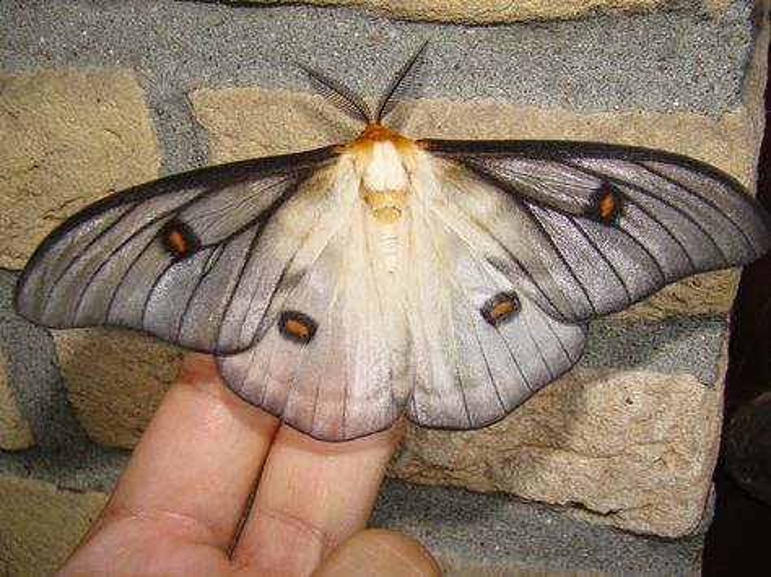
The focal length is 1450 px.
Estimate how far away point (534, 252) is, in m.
0.24
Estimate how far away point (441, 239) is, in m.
0.25
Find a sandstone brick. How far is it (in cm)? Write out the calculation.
Pixel: (591, 451)
Endpoints: (396, 457), (718, 444)
Apparent size = √((718 − 396)² + (457 − 444)²) = 322 px
Actual size ≈ 6.2 cm
Depth = focal length × actual size ÷ apparent size = 1450 × 6.2 ÷ 322 = 27.9 cm
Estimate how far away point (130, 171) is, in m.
0.27
